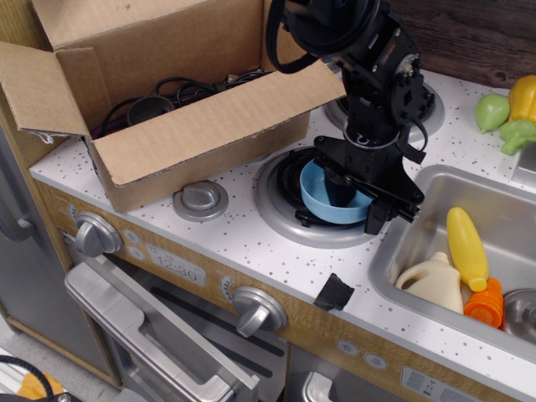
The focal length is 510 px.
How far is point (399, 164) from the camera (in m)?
0.408
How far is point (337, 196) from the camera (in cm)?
45.0
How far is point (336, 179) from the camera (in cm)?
42.6
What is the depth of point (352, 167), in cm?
40.1
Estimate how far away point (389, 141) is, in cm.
36.4
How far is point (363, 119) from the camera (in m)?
0.351
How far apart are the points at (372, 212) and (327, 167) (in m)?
0.053
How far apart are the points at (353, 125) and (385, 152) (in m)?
0.030
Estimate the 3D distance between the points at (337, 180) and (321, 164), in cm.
2.5
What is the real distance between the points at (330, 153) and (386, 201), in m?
0.060
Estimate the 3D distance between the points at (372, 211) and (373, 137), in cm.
8.2
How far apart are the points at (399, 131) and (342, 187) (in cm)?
10.5
